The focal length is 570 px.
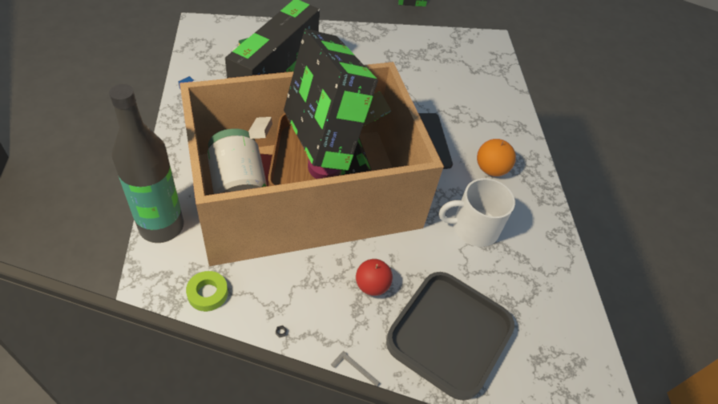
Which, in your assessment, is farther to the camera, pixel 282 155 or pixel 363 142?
pixel 363 142

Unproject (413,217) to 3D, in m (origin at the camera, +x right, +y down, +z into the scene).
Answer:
(0.094, 0.027, 0.994)

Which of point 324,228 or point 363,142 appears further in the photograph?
point 363,142

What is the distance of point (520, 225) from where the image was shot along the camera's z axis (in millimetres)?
1060

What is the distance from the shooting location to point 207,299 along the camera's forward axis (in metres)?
0.88

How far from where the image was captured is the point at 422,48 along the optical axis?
53.50 inches

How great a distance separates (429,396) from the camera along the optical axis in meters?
0.84

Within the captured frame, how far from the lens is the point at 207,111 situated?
1.00 metres

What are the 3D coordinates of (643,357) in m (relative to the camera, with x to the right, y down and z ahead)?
(0.971, 0.531, 1.943)

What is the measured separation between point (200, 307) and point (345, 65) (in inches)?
16.92

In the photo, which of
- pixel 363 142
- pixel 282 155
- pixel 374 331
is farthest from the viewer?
pixel 363 142

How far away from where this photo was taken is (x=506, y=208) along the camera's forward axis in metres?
1.01

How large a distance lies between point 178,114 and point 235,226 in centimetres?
38.7

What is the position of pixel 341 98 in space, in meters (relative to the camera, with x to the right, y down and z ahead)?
(-0.025, -0.148, 0.819)

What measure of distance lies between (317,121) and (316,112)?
0.058 ft

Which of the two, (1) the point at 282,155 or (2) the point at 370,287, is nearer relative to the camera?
(2) the point at 370,287

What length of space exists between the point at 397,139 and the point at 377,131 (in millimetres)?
123

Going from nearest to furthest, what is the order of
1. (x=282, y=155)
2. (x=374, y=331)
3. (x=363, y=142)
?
1. (x=374, y=331)
2. (x=282, y=155)
3. (x=363, y=142)

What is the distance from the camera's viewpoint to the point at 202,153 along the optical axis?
1081 millimetres

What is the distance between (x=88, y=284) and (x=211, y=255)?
120.4 centimetres

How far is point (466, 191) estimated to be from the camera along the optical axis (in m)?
0.98

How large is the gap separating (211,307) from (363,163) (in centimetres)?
35.5

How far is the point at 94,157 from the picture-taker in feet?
7.33
